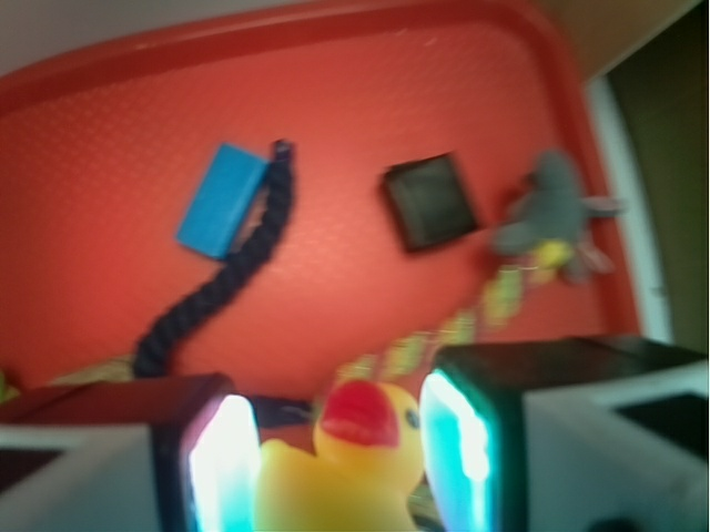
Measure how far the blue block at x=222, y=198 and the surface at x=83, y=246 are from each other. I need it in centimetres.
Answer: 9.3
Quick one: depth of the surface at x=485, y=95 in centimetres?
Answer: 24.4
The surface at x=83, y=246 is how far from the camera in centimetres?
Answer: 21.9
